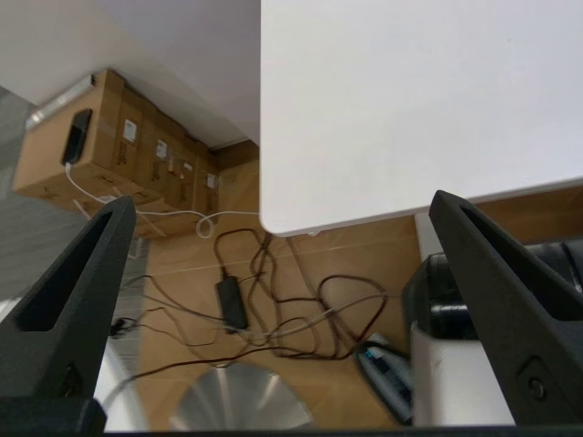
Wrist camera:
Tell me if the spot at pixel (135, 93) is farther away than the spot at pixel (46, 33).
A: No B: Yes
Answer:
B
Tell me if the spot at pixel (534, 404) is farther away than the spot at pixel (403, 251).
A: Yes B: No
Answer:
B
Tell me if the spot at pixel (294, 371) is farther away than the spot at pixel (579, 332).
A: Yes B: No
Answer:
A
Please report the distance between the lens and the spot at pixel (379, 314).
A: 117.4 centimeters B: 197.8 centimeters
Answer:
A
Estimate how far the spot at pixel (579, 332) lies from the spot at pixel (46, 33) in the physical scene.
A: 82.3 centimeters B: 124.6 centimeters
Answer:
B
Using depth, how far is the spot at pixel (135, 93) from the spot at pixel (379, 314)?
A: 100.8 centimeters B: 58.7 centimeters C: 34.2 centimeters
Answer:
A
